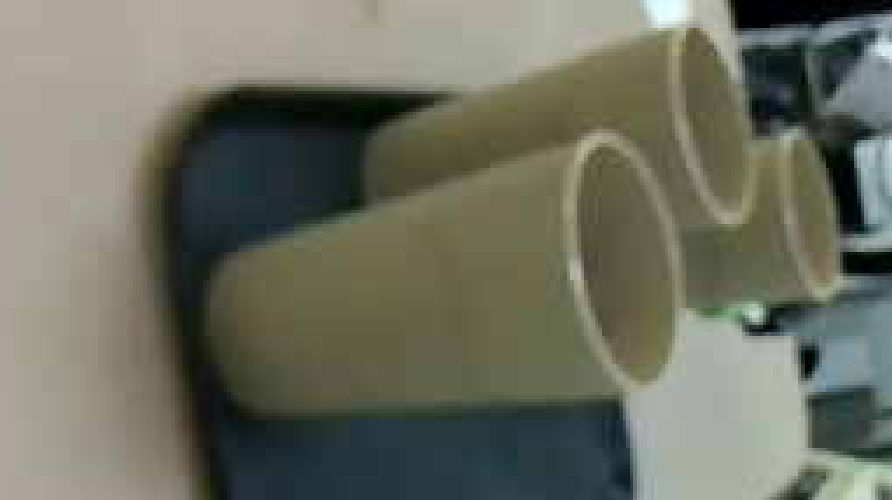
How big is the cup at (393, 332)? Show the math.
Real span ≈ 17.3 cm
Edge pixels: (225, 387), (675, 242)
Span in the image = sqrt((675 - 225)^2 + (387 - 242)^2) = 473 px
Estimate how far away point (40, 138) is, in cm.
39.8
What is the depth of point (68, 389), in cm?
39.6
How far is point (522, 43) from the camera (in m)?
0.734
